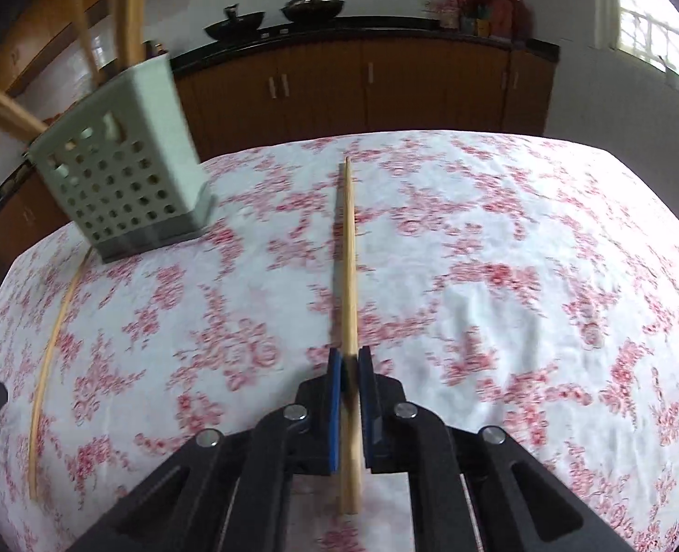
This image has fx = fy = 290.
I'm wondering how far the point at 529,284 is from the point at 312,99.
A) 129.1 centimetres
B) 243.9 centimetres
A

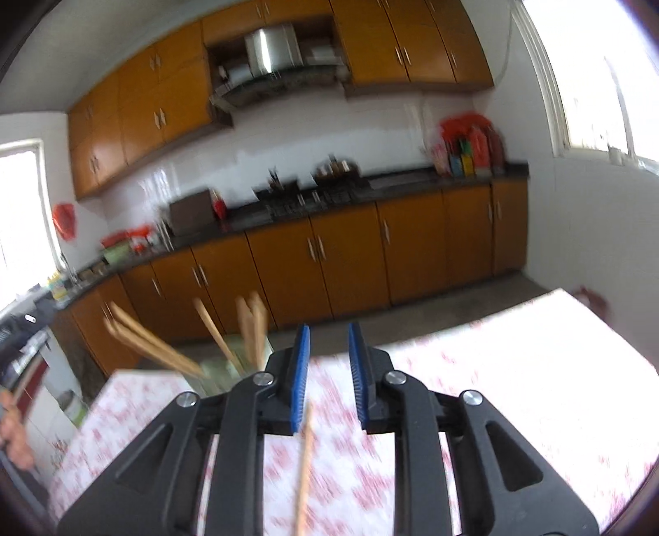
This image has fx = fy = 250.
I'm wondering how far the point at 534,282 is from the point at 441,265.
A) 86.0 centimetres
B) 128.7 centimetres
A

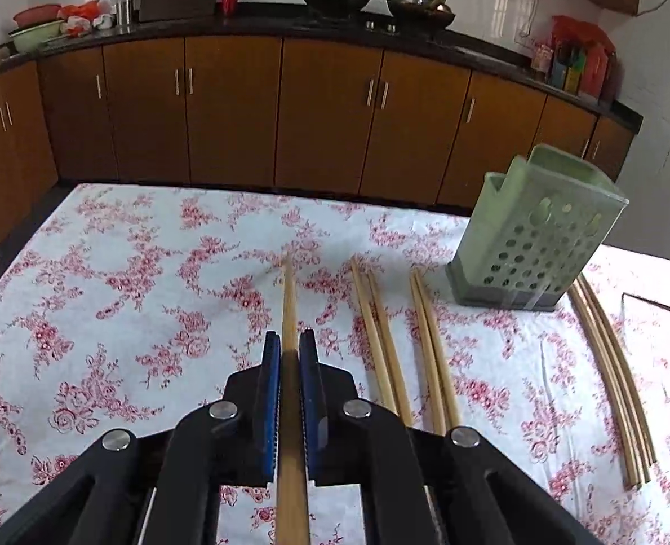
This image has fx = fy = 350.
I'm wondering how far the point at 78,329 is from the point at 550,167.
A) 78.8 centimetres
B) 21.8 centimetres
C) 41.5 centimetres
C

